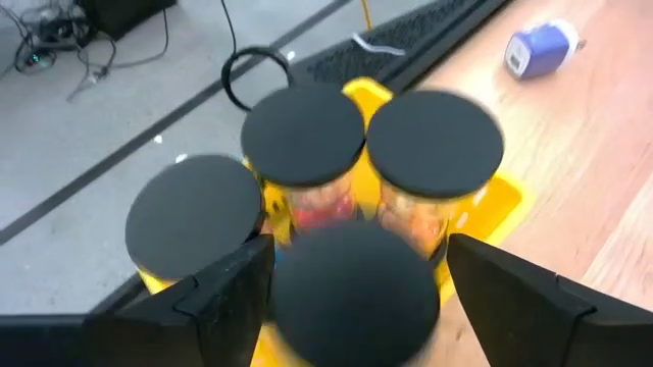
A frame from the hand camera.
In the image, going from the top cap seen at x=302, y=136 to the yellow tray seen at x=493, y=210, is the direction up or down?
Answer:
Down
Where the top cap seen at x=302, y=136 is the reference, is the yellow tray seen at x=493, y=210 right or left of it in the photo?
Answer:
Right
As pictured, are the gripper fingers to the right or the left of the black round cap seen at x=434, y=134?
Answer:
Left
